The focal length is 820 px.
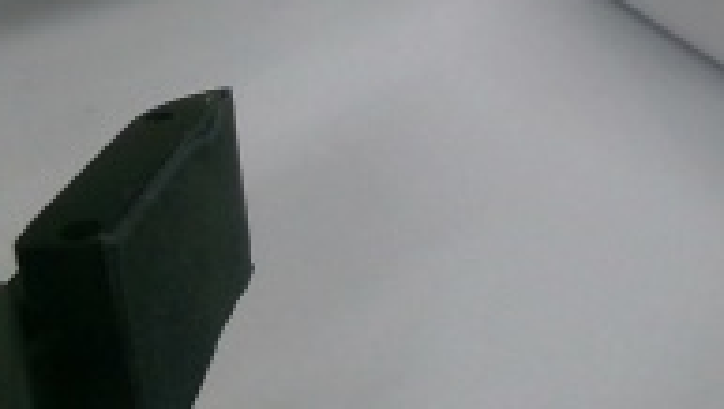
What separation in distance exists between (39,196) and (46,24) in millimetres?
47

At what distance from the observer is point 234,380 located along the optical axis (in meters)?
0.177

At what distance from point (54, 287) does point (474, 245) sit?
0.142m

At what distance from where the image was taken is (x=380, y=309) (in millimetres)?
192

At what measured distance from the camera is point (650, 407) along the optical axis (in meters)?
0.198

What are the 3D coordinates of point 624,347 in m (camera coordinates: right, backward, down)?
(0.067, -0.204, 0.036)

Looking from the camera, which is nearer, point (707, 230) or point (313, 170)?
point (313, 170)

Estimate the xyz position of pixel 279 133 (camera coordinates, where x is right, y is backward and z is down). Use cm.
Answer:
(-2.0, -20.6, -1.8)

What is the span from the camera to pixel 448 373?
7.45 inches

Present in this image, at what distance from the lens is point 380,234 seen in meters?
0.201

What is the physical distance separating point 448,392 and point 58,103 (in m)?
0.112

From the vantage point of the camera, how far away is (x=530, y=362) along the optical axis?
196 mm

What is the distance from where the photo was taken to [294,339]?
18.4 centimetres

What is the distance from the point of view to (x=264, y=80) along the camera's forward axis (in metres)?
0.212

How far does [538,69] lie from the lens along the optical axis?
0.239 m

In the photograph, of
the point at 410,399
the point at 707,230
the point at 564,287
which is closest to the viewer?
the point at 410,399

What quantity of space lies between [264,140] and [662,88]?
0.129 m

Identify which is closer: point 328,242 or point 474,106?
point 328,242

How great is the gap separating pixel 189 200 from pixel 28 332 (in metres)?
0.022

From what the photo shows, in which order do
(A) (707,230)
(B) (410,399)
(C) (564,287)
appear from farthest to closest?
(A) (707,230)
(C) (564,287)
(B) (410,399)

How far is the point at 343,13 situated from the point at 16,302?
16.6cm

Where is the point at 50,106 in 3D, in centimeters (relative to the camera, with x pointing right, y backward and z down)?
(-7.1, -19.4, -2.3)
